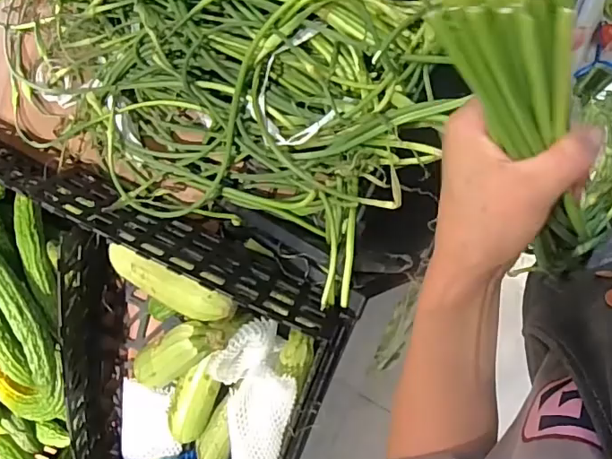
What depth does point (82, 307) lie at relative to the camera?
26.03 inches

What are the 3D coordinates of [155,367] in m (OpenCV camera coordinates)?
(-0.186, 0.153, 0.632)

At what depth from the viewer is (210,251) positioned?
62.2 centimetres

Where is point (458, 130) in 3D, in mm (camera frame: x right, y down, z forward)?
(73, -50, 263)

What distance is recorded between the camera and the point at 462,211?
0.855 ft

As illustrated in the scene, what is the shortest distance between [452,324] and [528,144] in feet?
0.359

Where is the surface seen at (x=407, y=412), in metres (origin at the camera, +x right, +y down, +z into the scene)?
(0.063, 0.118, 0.339)

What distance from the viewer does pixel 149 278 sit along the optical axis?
599mm

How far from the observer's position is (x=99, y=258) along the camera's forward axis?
0.683 m

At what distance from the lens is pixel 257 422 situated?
620mm

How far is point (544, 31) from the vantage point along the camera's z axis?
195mm

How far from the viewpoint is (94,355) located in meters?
0.714

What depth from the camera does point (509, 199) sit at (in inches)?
9.66
